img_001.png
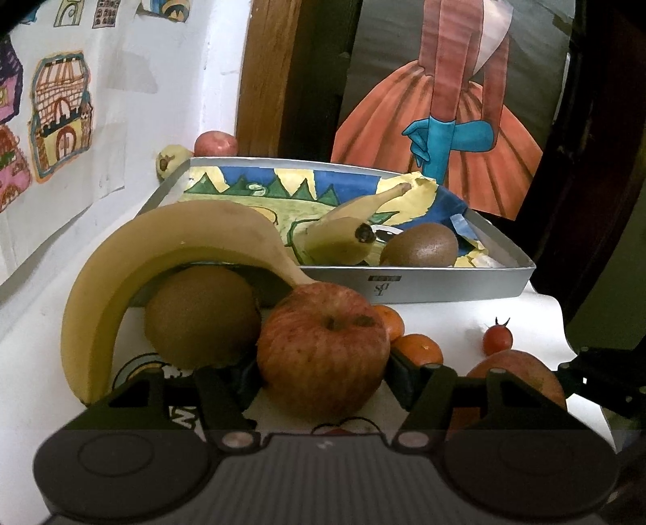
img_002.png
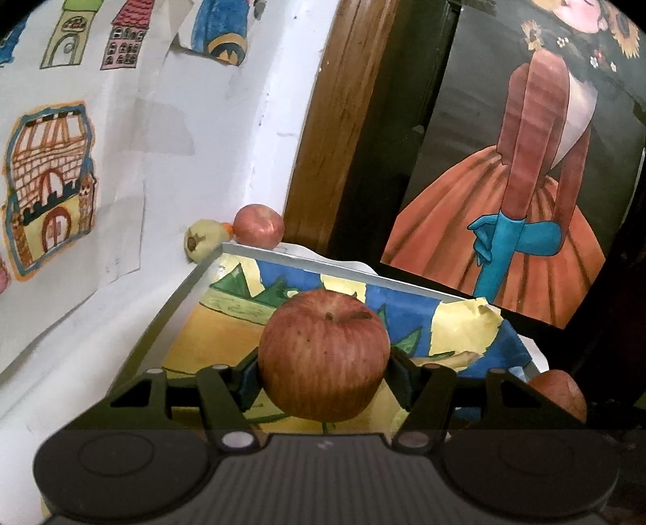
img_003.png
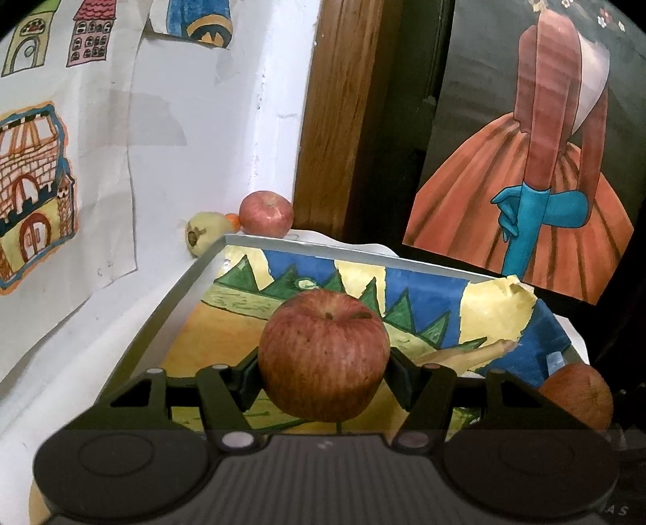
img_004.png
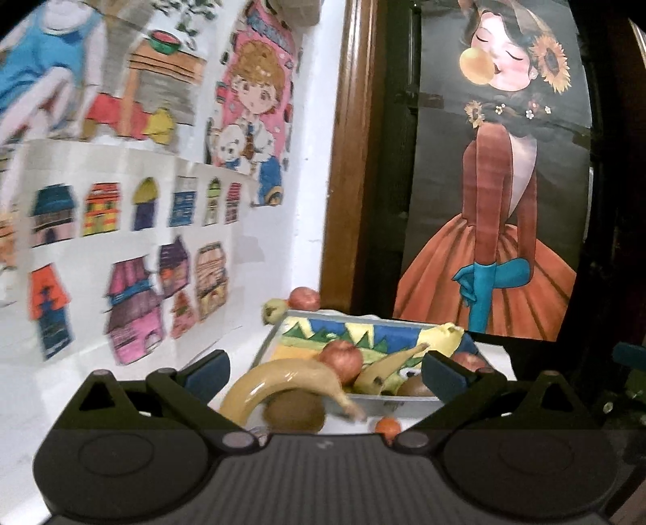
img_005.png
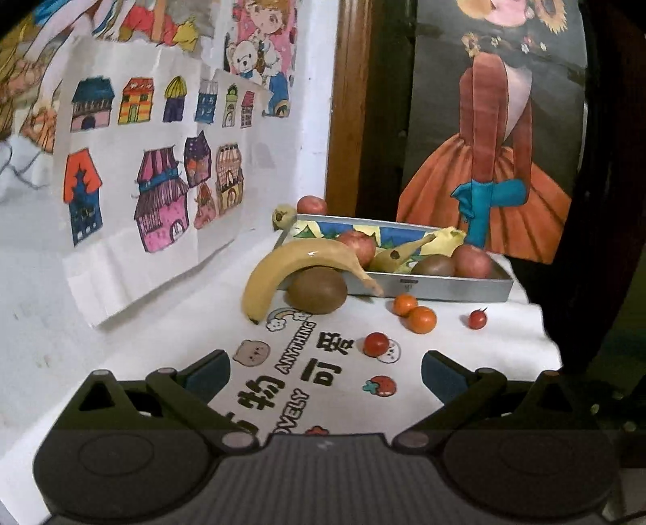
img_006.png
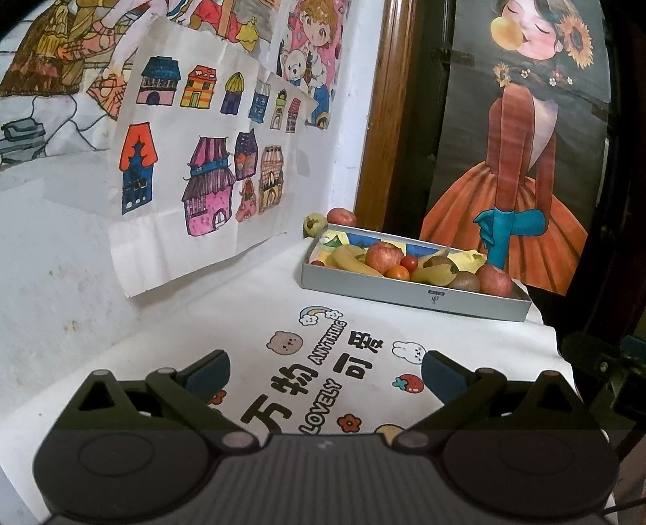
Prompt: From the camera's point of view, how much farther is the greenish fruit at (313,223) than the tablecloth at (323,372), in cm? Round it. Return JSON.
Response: {"value_cm": 35}

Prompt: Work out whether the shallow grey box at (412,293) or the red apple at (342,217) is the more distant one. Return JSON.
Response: {"value": "red apple"}

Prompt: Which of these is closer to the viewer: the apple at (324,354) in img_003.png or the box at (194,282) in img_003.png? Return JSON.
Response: {"value": "apple"}

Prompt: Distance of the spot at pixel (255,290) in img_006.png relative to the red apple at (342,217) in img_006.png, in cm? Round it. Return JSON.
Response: {"value_cm": 35}

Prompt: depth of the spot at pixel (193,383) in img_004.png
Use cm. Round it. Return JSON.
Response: {"value_cm": 10}

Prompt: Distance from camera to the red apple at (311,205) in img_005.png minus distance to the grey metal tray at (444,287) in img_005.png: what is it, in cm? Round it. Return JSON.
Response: {"value_cm": 26}

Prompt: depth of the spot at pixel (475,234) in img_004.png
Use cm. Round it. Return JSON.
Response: {"value_cm": 78}

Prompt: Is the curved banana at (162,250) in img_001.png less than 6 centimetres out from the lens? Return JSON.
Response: {"value": false}

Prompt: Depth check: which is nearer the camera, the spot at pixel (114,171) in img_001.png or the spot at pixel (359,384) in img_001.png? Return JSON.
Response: {"value": "spot at pixel (359,384) in img_001.png"}

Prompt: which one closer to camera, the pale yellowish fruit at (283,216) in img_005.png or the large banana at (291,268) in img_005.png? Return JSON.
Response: {"value": "large banana"}

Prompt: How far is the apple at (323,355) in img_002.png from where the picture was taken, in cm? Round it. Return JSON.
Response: {"value_cm": 11}

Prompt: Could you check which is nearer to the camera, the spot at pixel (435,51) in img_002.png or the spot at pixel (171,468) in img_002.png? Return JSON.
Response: {"value": "spot at pixel (171,468) in img_002.png"}

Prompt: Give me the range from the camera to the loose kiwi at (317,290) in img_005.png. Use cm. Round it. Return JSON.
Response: {"value_cm": 34}

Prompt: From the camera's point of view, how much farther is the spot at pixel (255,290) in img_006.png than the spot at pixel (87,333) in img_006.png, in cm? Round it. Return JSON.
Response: {"value_cm": 18}

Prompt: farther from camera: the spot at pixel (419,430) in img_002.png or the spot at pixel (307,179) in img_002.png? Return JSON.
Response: {"value": "spot at pixel (307,179) in img_002.png"}

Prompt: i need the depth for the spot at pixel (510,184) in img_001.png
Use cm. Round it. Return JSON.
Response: {"value_cm": 71}

